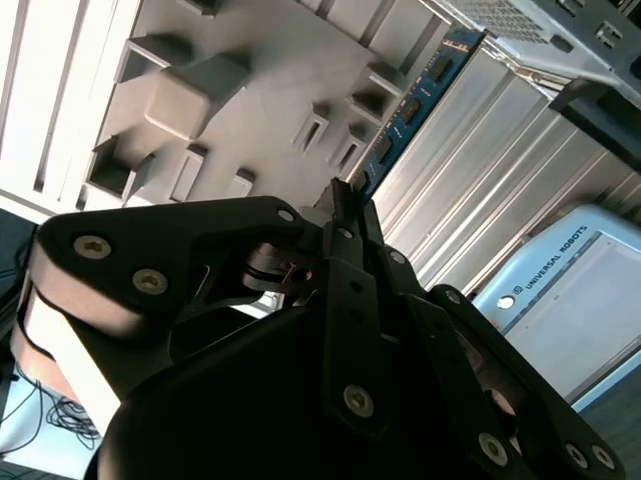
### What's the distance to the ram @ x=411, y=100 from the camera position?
148 millimetres

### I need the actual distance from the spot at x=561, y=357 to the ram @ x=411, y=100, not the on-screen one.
444 millimetres

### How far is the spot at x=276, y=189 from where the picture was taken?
370 millimetres

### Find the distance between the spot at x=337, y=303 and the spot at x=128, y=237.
46 millimetres

